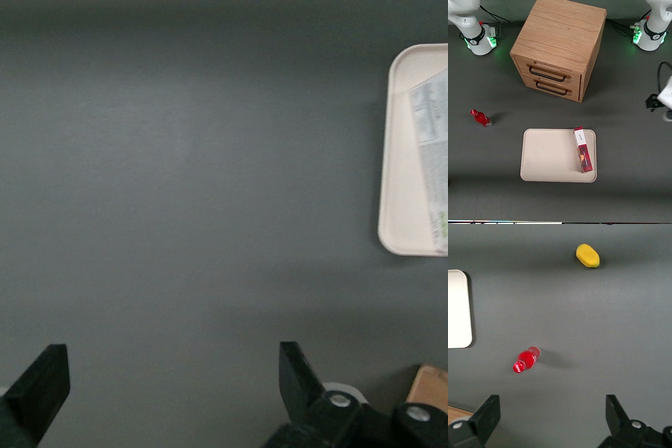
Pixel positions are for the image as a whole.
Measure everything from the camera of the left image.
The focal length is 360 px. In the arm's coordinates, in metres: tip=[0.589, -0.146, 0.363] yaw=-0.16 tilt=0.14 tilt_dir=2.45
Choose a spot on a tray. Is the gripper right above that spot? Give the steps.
Tray: at (400, 187)
Going straight down, the gripper lands at: (217, 241)
Gap right in the picture ~ 0.243 m
Gap up in the picture ~ 0.074 m
Picture right, in the arm's axes = (cos(yaw), sin(yaw)) = (cos(-0.16), sin(-0.16)) = (0.987, -0.159)
Picture up, in the arm's axes = (-sin(yaw), cos(yaw)) = (0.159, 0.987)
Move = gap right * picture right + gap up * picture up = 0.243 * (0.987, -0.159) + 0.074 * (0.159, 0.987) = (0.252, 0.034) m
Target = tip + move = (0.589, -0.146) + (0.252, 0.034) = (0.841, -0.112) m
Distance to move = sqrt(0.252**2 + 0.034**2) = 0.254 m
Lined up (within 0.02 m)? 0.254 >= 0.02, so no
